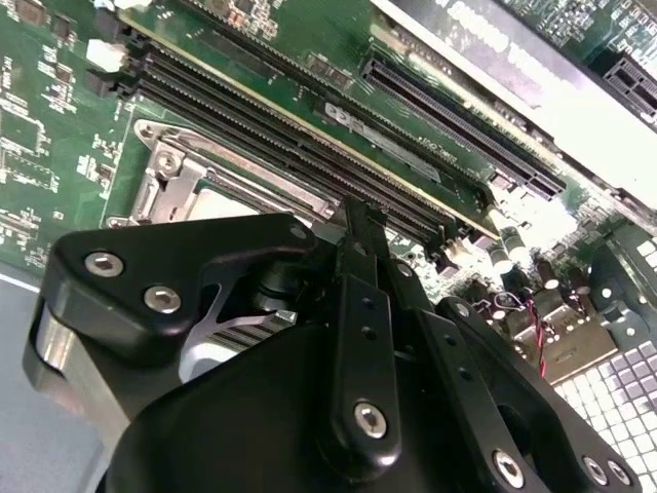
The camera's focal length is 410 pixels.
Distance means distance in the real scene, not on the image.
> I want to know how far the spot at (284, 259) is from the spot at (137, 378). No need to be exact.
47 millimetres
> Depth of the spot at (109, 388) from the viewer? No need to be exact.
64 millimetres
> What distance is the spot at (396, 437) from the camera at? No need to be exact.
63 millimetres
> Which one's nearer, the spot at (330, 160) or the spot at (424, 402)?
The spot at (424, 402)
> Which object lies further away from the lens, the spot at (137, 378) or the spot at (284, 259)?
The spot at (284, 259)
